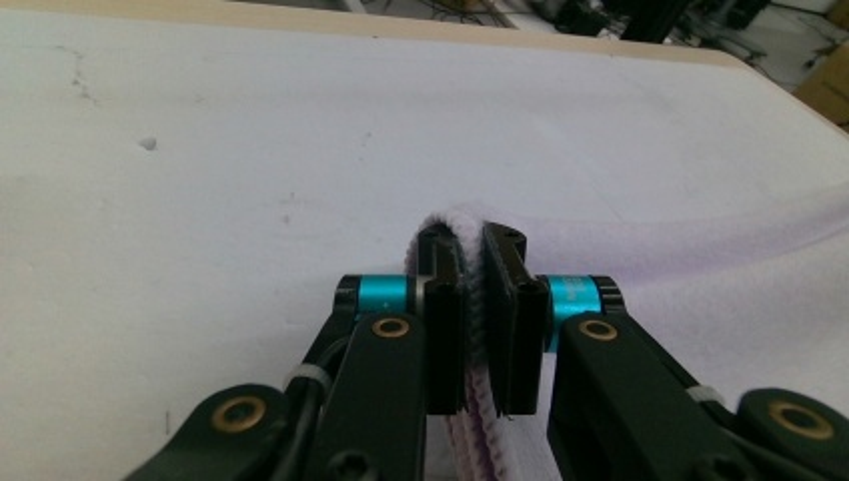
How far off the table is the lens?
11.7 centimeters
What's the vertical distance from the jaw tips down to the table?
3.3 centimeters
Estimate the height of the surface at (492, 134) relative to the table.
0.0 centimeters
